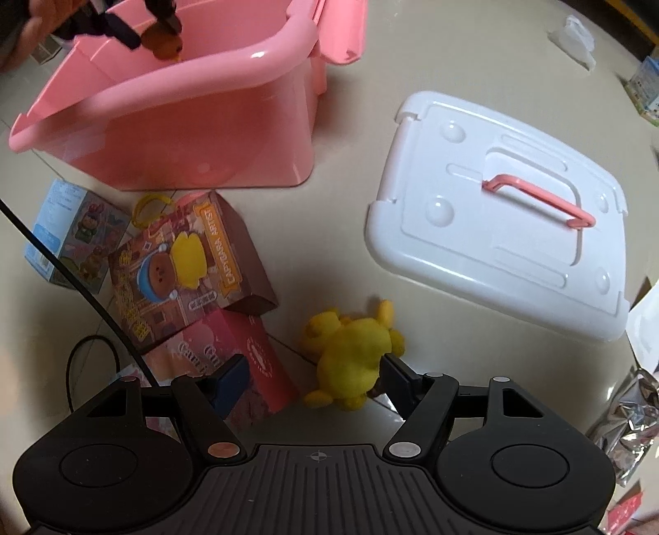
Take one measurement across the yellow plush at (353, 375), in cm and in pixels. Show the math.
Real span ≈ 6.0 cm
Edges: (352, 320), (355, 409)
Apparent span = √((355 − 352)² + (409 − 320)²) = 89 px
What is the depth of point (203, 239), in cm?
19.1
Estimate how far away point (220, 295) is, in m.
0.182
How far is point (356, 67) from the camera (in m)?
0.279
